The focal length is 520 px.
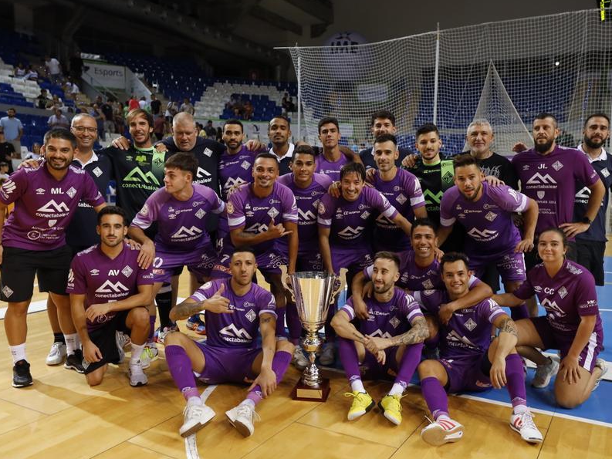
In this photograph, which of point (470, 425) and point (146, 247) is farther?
point (146, 247)

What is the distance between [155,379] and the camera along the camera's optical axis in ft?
13.8

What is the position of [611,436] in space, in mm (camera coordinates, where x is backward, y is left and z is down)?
(-3034, -1853, 1254)

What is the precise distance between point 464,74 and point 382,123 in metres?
16.3

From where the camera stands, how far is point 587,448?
2892 millimetres

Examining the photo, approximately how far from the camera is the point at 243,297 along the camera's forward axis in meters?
3.89

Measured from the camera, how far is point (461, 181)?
4.00 m

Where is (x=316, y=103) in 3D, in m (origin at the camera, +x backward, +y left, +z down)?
(-13.92, -0.28, -3.34)

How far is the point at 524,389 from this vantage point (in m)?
3.28

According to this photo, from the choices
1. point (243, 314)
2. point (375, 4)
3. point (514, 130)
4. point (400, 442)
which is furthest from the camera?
point (375, 4)

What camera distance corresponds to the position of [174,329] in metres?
5.01

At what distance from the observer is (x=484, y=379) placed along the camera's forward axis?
3689 millimetres

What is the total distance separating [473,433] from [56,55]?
908 inches

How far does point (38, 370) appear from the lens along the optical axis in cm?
439

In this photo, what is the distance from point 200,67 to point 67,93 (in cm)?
958

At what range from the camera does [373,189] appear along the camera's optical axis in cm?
440

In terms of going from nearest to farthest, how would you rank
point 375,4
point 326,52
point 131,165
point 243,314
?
1. point 243,314
2. point 131,165
3. point 326,52
4. point 375,4

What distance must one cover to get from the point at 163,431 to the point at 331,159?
112 inches

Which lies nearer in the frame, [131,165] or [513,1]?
[131,165]

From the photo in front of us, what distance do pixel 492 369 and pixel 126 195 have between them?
366cm

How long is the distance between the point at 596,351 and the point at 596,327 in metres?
0.18

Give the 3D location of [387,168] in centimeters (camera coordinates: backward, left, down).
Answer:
(-448, -71, -53)

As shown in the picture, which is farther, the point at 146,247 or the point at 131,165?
the point at 131,165
